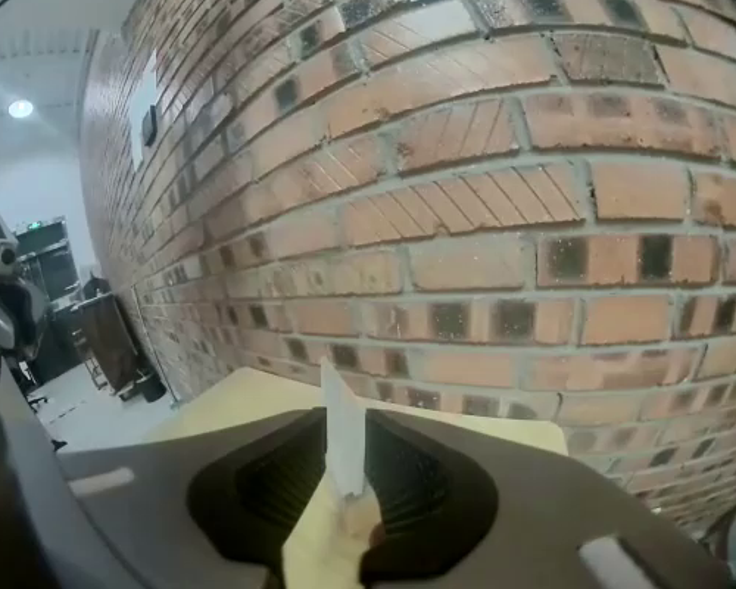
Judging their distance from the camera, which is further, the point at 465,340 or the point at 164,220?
the point at 164,220

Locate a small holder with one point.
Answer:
(355, 517)

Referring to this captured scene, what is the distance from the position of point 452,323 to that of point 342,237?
0.511ft

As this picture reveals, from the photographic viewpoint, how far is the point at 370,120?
0.632ft

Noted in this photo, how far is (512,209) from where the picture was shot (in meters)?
0.174

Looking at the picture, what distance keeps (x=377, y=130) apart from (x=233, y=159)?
0.237 metres

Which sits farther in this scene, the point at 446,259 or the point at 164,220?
the point at 164,220

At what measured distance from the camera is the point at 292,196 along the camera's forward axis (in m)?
0.262

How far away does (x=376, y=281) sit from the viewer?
255mm

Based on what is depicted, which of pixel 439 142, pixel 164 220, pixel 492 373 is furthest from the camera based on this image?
pixel 164 220

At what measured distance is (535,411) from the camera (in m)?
0.221

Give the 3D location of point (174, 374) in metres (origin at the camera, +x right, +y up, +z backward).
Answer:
(-1.201, -0.502, -1.047)

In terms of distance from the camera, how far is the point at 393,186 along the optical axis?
0.210 metres

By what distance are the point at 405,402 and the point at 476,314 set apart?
166 millimetres

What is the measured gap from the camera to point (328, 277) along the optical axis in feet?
0.922

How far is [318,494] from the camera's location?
0.602ft

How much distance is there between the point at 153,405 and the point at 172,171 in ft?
7.723

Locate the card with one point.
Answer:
(339, 404)

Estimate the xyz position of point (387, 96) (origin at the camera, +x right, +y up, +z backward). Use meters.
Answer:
(0.023, 0.192, -0.177)
